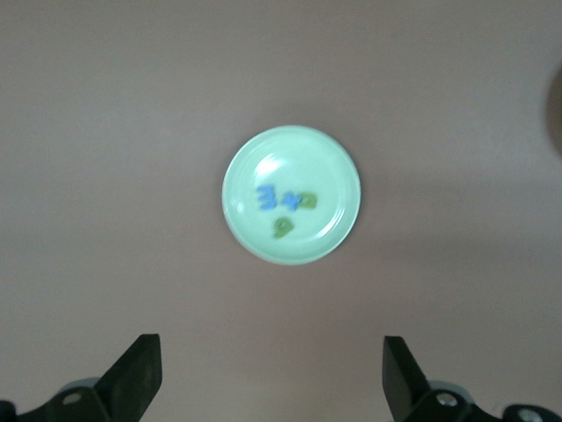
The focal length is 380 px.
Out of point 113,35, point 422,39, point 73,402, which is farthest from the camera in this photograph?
point 113,35

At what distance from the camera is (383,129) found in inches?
21.71

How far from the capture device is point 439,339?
58.7 centimetres

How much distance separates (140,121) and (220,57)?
153 mm

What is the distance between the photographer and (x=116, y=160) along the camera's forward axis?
589mm

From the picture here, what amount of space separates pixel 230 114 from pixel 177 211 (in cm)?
17.0

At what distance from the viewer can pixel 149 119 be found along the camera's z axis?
576 mm

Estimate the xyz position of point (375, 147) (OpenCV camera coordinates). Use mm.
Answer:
(140, -94, 556)

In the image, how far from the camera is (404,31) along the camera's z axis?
0.53m

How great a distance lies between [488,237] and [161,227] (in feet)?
1.66

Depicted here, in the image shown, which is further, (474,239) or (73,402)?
(474,239)

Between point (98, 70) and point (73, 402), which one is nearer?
point (73, 402)

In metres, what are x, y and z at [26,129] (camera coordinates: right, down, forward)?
(-0.391, -0.126, 0.593)

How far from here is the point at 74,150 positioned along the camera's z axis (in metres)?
0.59

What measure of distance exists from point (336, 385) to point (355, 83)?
476 millimetres

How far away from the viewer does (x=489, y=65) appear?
52.8 centimetres

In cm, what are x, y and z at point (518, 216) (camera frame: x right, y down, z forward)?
(35.9, 0.9, 55.2)

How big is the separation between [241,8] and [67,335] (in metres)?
0.59

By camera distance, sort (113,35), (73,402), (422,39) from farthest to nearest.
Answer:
(113,35)
(422,39)
(73,402)

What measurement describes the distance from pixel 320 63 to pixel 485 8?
242 mm

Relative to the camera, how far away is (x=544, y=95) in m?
0.53

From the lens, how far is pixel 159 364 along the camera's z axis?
0.15m
